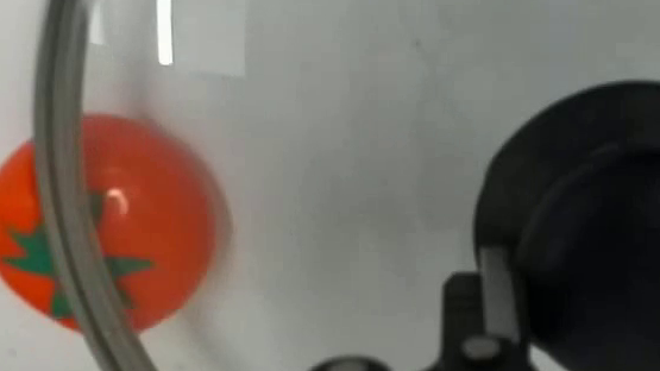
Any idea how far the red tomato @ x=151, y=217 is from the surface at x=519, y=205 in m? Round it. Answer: 0.11 meters
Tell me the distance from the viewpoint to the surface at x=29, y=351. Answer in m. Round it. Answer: 0.31 meters
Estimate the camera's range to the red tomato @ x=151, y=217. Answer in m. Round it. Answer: 0.24 meters
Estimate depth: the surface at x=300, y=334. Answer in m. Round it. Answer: 0.29 meters
